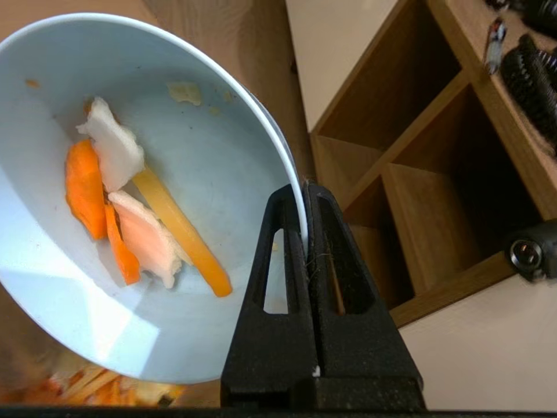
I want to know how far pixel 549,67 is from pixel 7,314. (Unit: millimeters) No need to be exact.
about 493 millimetres

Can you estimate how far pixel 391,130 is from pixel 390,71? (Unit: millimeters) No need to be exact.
about 132 millimetres

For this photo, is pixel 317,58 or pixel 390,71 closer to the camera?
pixel 390,71

